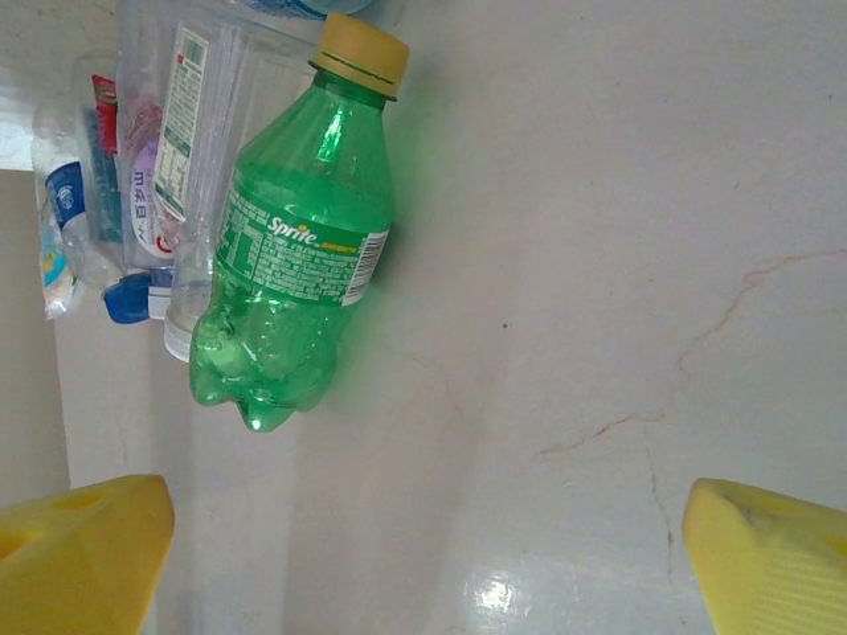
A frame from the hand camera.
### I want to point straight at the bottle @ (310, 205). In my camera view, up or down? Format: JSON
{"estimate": "up"}

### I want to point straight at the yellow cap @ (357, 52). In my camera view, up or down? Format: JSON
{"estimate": "up"}

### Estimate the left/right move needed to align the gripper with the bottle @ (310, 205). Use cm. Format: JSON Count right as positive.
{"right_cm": -3.9}

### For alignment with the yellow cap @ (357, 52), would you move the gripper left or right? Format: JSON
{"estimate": "left"}

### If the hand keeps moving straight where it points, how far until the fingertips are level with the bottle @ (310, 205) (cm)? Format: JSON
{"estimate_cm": 10.0}

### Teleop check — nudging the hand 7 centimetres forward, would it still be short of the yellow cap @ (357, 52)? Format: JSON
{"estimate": true}

